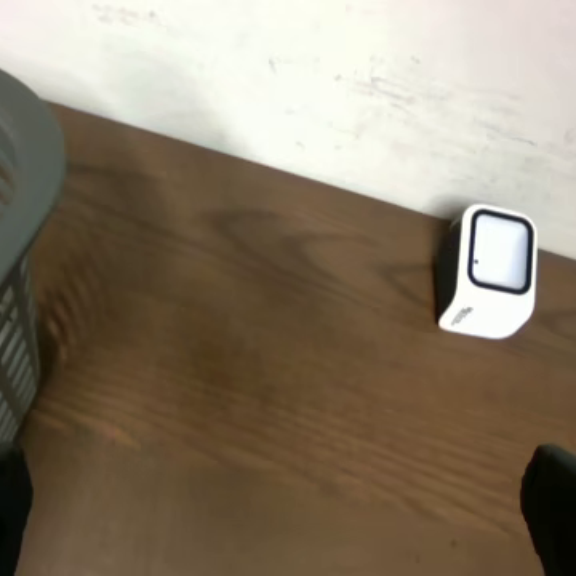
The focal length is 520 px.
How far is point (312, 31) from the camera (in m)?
0.481
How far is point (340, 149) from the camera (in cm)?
59.4
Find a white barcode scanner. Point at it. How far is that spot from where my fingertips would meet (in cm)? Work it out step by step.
Where the fingertips would meet: pixel (267, 472), depth ≈ 9.5 cm
White barcode scanner: pixel (487, 258), depth ≈ 53.4 cm
Forward = object depth - fingertip depth = 53.4 - 9.5 = 43.9 cm
Right of the fingertips ≈ 22.2 cm
Down from the fingertips ≈ -6.5 cm
Straight-line distance = sqrt(forward^2 + right^2 + down^2) = sqrt(43.9^2 + 22.2^2 + (-6.5)^2) = 49.6 cm
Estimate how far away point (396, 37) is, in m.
0.469
